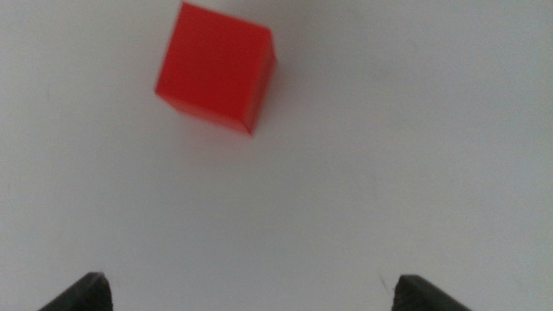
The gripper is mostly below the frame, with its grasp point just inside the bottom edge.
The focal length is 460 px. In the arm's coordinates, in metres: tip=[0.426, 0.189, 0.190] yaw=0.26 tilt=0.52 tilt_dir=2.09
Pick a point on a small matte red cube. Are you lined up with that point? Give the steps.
Small matte red cube: at (220, 60)
Going straight down, the gripper lands at: (275, 280)
Gap right in the picture: about -0.023 m
Gap up in the picture: about 0.113 m
Picture right, in the arm's axes = (cos(yaw), sin(yaw)) = (cos(0.26), sin(0.26)) = (0.966, 0.257)
Picture up, in the arm's axes = (-sin(yaw), cos(yaw)) = (-0.257, 0.966)
Move = gap right * picture right + gap up * picture up = -0.023 * (0.966, 0.257) + 0.113 * (-0.257, 0.966) = (-0.051, 0.103) m
Goal = tip + move = (0.426, 0.189) + (-0.051, 0.103) = (0.375, 0.292) m
Distance to move = sqrt((-0.051)^2 + 0.103^2) = 0.115 m
Lined up (within 0.02 m)? 0.115 >= 0.02, so no
